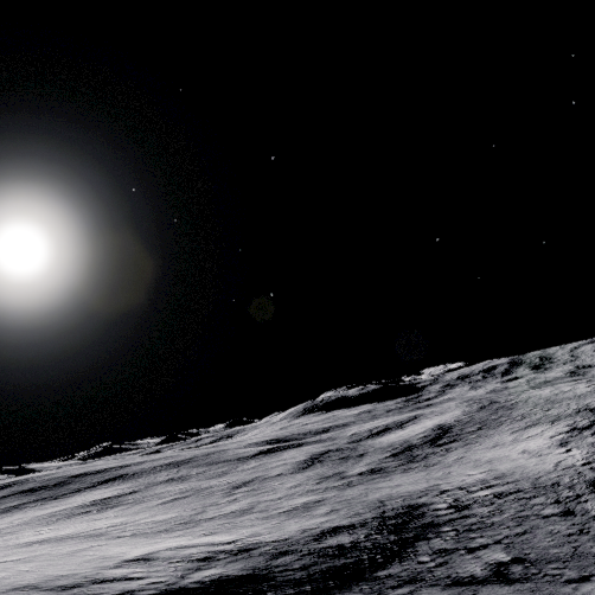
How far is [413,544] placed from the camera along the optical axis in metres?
18.0

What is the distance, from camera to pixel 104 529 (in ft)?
102

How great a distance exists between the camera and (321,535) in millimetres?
21058

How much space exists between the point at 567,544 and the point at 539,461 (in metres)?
16.4

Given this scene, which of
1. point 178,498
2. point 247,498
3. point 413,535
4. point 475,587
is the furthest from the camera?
point 178,498

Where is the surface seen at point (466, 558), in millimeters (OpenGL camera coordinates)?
(7654, -11888, -15687)

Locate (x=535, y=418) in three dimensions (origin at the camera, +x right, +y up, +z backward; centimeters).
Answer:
(3179, -1646, -4706)

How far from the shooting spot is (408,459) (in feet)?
140

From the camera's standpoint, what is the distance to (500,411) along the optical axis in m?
56.9

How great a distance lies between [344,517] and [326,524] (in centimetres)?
165

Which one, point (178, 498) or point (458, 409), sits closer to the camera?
point (178, 498)

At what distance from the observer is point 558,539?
1606 cm

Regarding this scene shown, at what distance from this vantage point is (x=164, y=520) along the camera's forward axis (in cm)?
3075

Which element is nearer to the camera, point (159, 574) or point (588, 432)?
point (159, 574)

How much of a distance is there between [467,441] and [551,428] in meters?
9.56

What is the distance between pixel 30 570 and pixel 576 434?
149 feet

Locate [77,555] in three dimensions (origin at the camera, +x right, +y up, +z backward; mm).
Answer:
(-12151, -14523, -21068)

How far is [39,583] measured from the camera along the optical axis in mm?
16035

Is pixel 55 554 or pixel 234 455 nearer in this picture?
pixel 55 554

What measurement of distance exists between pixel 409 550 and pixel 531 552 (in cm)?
542

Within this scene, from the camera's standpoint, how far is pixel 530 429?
43078 mm

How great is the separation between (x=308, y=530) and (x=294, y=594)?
8813 millimetres

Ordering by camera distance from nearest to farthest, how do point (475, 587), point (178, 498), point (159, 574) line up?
point (475, 587), point (159, 574), point (178, 498)
